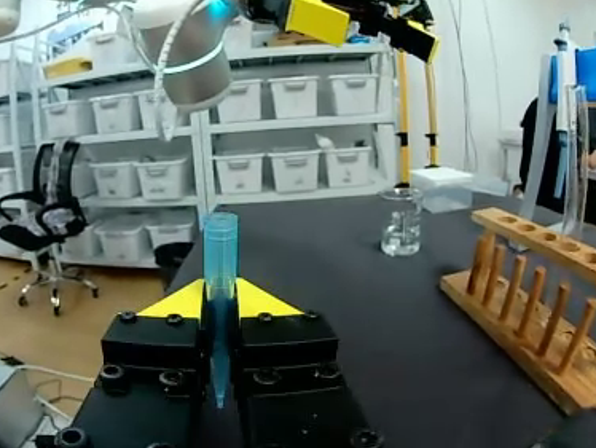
Going by depth from the camera, is the spot at 11,161 the nearer one relative to the spot at 37,348? no
Estimate, in the real 3D scene, the distance from the spot at 497,139 to the spot at 37,348. (in m) I'd say 3.46 metres.
Of the spot at 497,139 and the spot at 287,169, which is a longer way from the camera? Looks like the spot at 497,139.
How far is the spot at 426,279 from the spot at 11,161, in m? About 3.01 metres.
Estimate how far from the lens the spot at 316,287 is. (in m) 0.39 metres from the camera.
Would you say the spot at 426,279 is behind the spot at 427,78, depth-wise, from the camera's view? no
